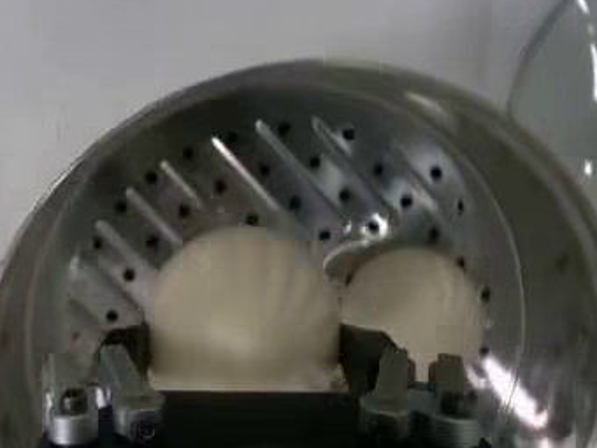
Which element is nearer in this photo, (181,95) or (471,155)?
(181,95)

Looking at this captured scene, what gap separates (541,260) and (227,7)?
27.5 cm

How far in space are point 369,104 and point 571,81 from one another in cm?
26.9

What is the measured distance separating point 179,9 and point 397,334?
281 millimetres

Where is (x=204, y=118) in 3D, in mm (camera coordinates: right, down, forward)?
(-49, -55, 293)

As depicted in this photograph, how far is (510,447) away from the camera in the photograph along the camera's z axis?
13.81 inches

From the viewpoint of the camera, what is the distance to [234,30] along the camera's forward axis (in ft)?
1.410

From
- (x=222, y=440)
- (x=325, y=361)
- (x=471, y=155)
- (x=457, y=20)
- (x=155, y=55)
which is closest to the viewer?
(x=222, y=440)

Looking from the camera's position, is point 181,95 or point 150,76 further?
point 150,76

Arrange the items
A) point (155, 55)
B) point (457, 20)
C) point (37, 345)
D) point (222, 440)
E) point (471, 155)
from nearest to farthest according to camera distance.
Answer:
point (222, 440)
point (37, 345)
point (471, 155)
point (155, 55)
point (457, 20)

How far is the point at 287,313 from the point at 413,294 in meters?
0.106

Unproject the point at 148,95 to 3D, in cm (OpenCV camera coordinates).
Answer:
(-11.5, -9.8, 42.4)

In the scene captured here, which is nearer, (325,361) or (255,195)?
(325,361)

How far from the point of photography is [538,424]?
34.0cm

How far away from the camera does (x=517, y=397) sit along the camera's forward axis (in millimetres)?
356

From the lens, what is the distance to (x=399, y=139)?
321 mm

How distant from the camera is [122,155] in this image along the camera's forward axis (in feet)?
0.943

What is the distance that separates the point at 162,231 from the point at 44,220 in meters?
0.076

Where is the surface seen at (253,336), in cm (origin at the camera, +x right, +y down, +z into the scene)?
(-1.7, 4.1, 21.3)

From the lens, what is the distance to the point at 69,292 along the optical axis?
30.0 centimetres

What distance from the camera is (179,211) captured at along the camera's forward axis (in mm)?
304

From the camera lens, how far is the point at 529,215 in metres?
0.321

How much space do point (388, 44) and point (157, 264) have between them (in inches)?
10.52
